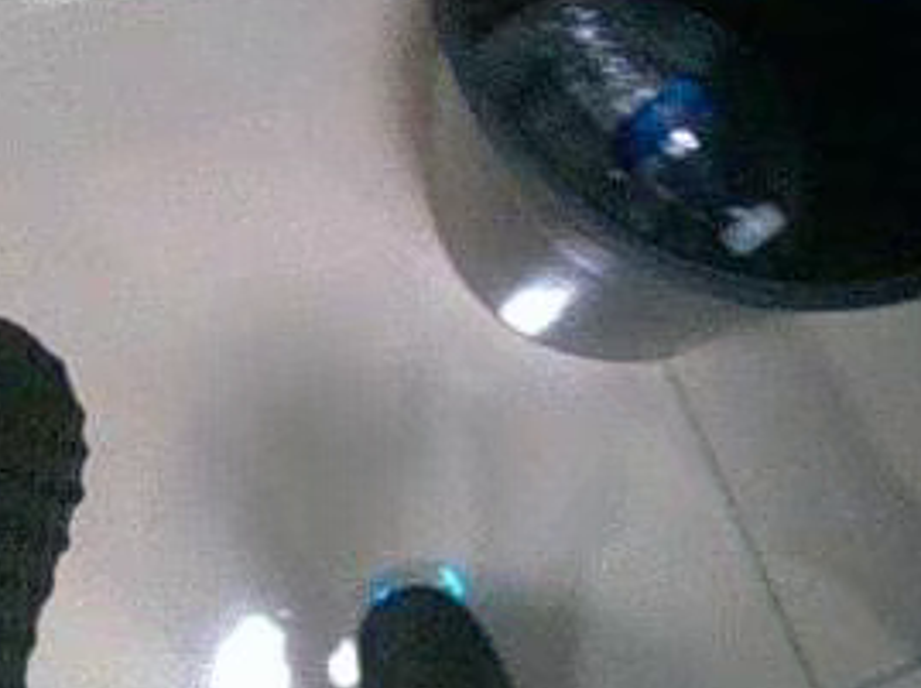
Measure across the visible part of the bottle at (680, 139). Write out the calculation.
Actual size ≈ 16.4 cm
Edge pixels: (541, 0), (778, 237)
Size in pixels = √((778 - 541)² + (237 - 0)²) = 335 px
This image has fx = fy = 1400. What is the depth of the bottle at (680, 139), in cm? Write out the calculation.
Depth = focal length · actual size / size in pixels = 1400 · 16.4 / 335 = 68.5 cm
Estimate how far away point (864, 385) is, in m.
0.68
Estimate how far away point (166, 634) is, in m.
0.64
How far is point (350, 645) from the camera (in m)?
0.64
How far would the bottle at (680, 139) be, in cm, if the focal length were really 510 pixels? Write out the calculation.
Depth = focal length · actual size / size in pixels = 510 · 16.4 / 335 = 25.0 cm
